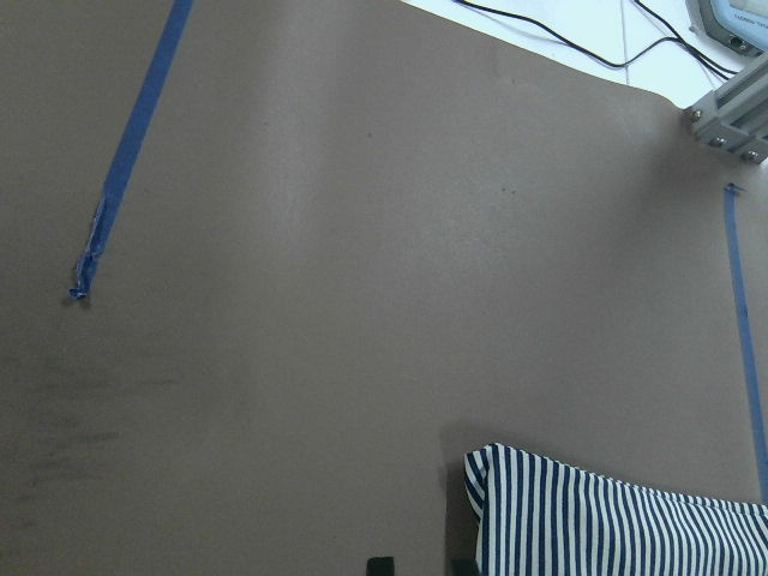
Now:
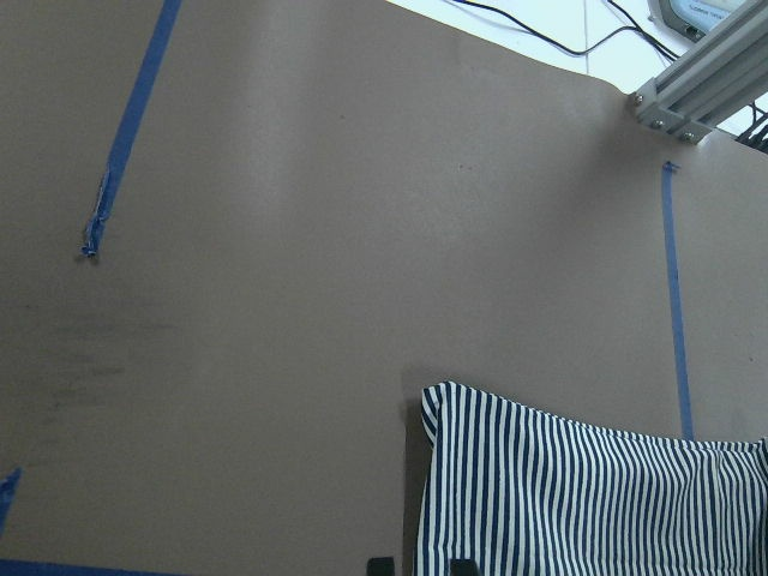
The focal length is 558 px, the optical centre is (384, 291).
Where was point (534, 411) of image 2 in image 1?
[595, 476]
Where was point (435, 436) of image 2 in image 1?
[481, 509]
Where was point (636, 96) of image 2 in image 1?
[693, 111]
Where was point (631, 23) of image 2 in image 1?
[672, 33]
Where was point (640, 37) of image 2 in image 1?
[682, 49]
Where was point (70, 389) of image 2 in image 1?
[51, 460]
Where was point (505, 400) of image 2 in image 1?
[562, 464]
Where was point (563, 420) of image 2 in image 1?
[628, 486]
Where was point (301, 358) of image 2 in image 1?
[325, 416]
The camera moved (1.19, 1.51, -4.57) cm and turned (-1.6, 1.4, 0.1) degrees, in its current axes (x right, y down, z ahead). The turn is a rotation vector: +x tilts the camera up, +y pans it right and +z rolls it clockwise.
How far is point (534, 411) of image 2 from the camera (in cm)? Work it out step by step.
In image 1: (595, 476)
Lens distortion: small
Without the rotation = (595, 476) rotated by (1.6, -1.4, -0.1) degrees = (578, 457)
Shift in y = 457 − 411 = 46 px
Pixels from centre = 457 − 291 = 166 px
Depth = (focal length × move down − pixels from centre × move ahead) ÷ shift = (558 × 1.51 − 166 × (-4.57)) ÷ 46 = (842.58 − (-758.62)) ÷ 46 = 1601.2 ÷ 46 = 34.8 cm
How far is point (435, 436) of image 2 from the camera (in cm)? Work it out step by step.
In image 1: (481, 509)
Lens distortion: small
Without the rotation = (481, 509) rotated by (1.6, -1.4, -0.1) degrees = (466, 490)
Shift in y = 490 − 436 = 54 px
Pixels from centre = 490 − 291 = 199 px
Depth = (focal length × move down − pixels from centre × move ahead) ÷ shift = (558 × 1.51 − 199 × (-4.57)) ÷ 54 = (842.58 − (-909.43)) ÷ 54 = 1752.01 ÷ 54 = 32.4 cm
